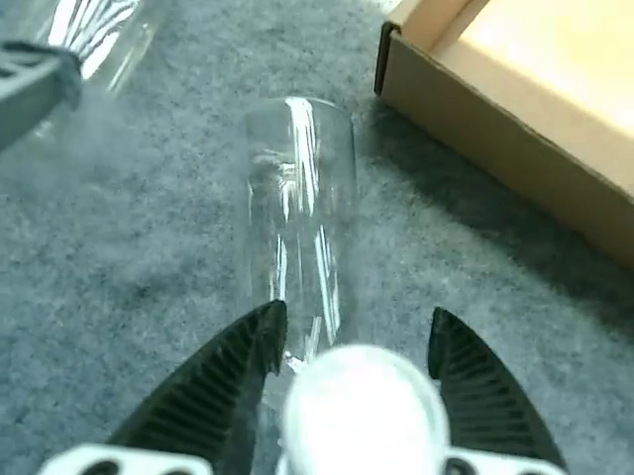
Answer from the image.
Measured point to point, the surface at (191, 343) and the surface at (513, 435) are 0.110 m apart.
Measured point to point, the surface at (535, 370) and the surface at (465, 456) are 0.094 m apart.
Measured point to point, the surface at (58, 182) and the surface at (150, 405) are 0.116 m apart.
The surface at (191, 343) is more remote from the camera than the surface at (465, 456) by 0.081 m.
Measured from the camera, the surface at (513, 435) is 0.081 m away.
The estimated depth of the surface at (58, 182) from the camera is 0.164 m.
